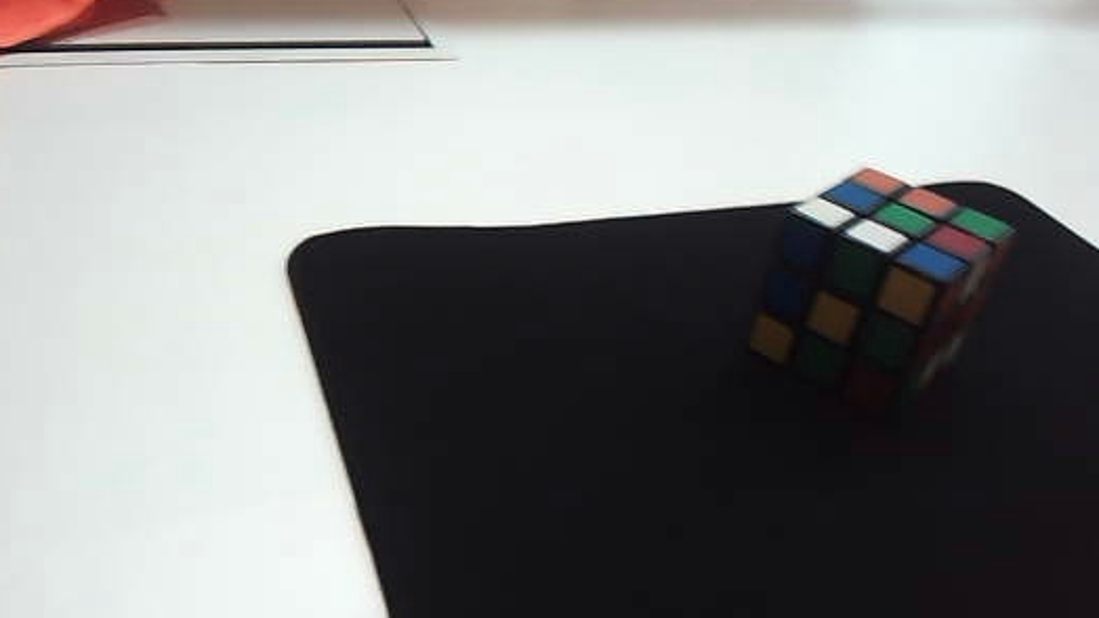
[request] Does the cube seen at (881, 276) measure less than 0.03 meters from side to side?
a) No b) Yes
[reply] a)
